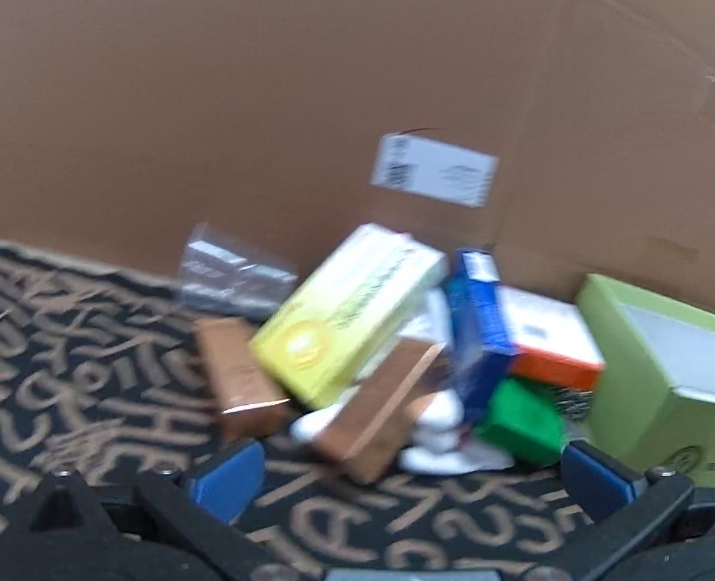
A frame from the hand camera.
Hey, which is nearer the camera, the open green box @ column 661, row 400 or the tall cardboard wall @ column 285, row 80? The open green box
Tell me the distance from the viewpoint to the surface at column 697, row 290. 35.1 cm
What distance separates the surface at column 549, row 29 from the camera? 26.1 cm
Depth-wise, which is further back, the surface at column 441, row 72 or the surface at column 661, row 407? The surface at column 441, row 72
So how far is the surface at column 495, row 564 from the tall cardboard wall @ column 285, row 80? 31.4 cm
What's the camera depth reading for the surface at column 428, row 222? 33.2 cm
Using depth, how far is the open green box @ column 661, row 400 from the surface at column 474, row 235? 17.9 cm
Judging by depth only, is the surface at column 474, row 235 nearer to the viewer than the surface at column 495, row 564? No
